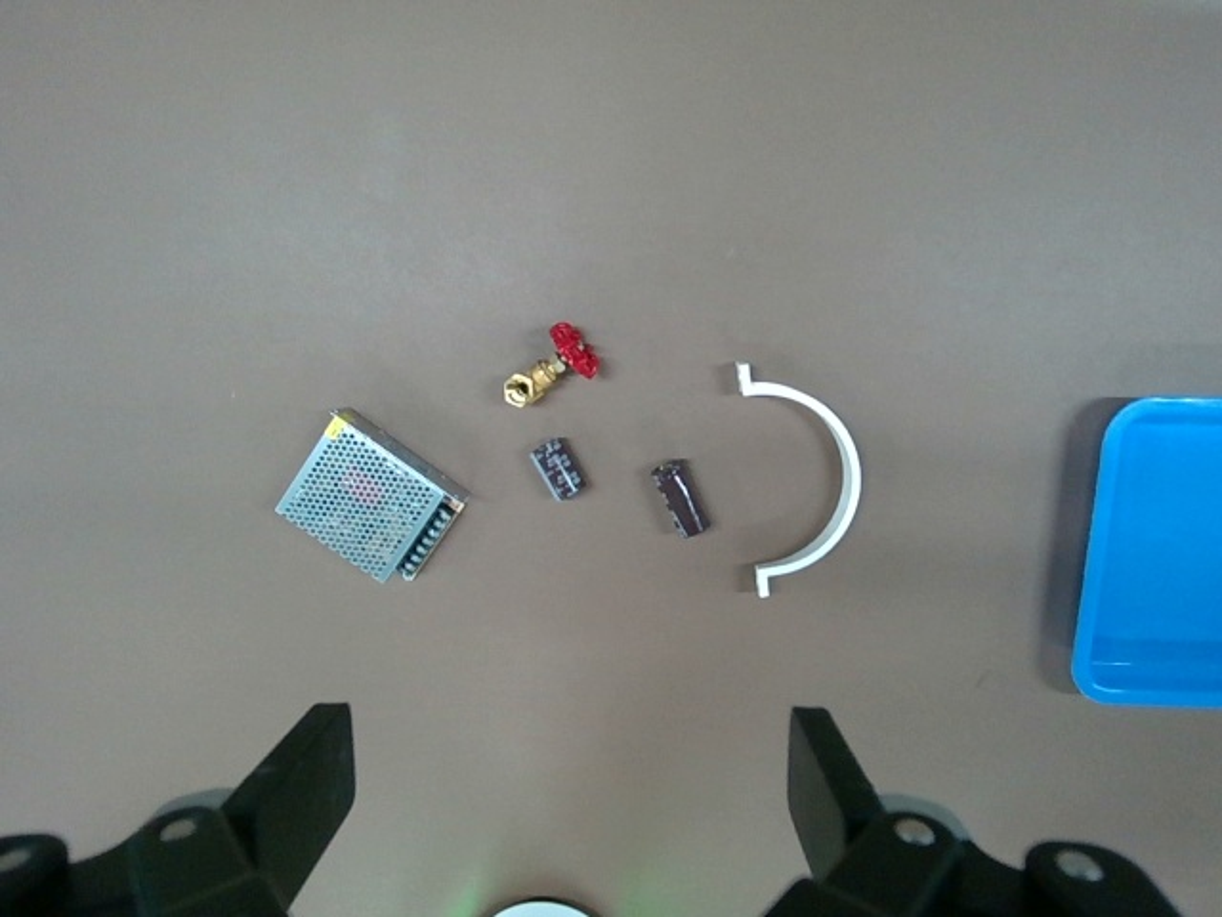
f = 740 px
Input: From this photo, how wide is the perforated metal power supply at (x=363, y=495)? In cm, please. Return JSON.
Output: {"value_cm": 12.5}
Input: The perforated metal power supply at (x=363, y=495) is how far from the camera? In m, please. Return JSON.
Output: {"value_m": 0.609}
